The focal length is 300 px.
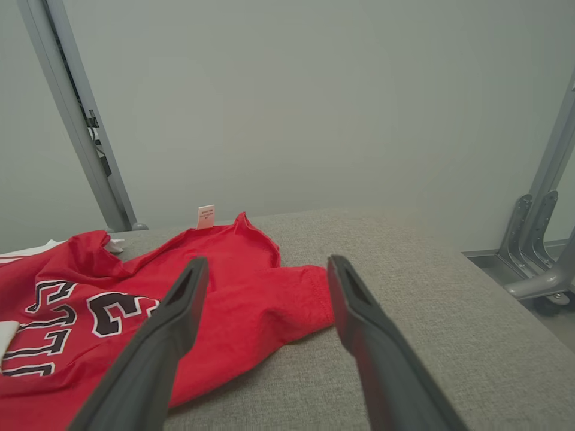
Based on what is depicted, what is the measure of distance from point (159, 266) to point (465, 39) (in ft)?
2.15

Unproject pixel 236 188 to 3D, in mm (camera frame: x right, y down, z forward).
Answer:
(-116, -60, 667)

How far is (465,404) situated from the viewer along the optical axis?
7.05 inches

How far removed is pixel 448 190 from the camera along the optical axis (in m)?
0.71

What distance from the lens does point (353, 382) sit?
0.19 metres

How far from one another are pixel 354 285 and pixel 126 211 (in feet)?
2.29

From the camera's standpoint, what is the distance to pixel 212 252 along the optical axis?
1.039 feet

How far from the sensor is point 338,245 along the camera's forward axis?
0.34 m

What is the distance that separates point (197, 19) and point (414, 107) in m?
0.44

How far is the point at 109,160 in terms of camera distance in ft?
1.99

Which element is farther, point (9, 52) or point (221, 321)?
point (9, 52)

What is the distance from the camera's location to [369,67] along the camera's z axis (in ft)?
1.92

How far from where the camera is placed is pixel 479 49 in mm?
586

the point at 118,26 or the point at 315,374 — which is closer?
the point at 315,374

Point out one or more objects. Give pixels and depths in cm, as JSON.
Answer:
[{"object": "small paper-like label", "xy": [205, 216], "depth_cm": 35.4}]

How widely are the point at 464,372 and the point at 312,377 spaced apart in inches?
4.09

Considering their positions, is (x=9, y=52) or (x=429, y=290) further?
(x=9, y=52)

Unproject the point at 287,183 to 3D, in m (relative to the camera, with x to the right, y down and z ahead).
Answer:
(-0.002, -0.071, 0.672)
